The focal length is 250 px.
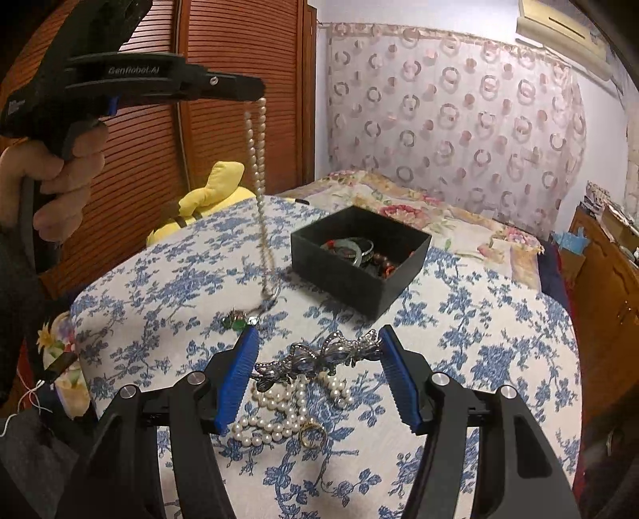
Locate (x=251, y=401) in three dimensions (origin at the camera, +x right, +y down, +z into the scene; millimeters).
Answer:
(-56, 110, 180)

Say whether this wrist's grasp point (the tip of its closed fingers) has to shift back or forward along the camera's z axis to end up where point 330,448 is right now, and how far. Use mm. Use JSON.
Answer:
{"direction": "forward", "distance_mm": 20}

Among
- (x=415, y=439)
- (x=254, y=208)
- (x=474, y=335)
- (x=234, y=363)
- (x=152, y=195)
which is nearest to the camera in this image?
(x=234, y=363)

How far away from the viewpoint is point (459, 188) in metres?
1.714

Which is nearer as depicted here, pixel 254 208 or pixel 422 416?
pixel 422 416

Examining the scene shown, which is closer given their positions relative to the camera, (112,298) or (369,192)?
(112,298)

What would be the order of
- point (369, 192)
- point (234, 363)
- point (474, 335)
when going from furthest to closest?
point (369, 192) > point (474, 335) > point (234, 363)

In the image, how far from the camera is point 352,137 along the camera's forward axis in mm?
2008

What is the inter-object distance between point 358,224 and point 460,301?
18.3 centimetres

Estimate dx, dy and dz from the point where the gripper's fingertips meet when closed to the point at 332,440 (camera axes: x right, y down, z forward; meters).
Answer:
(0.010, 0.094, 0.026)

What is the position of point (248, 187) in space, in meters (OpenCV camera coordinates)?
(-0.329, -0.391, 1.089)

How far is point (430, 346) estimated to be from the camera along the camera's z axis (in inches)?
8.81

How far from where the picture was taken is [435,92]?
1.392 m

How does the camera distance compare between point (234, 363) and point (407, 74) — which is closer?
point (234, 363)

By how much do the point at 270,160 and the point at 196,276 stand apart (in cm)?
101.8

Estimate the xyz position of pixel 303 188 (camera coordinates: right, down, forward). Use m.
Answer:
(-0.078, -0.432, 1.256)

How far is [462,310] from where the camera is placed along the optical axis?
0.861 ft

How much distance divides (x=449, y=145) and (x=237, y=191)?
1.726 m

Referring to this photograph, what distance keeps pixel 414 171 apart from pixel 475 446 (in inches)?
83.10

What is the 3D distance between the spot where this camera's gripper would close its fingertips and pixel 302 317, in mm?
130

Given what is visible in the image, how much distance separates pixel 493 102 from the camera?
1.163 m

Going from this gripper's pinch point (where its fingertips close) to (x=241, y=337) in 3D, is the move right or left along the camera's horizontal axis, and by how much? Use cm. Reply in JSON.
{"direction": "left", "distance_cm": 3.5}

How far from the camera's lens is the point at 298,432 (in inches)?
6.29

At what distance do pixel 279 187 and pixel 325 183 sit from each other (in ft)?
0.853

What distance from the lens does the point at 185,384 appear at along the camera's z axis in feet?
0.222

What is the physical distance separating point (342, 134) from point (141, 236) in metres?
1.939

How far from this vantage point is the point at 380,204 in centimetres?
121.7
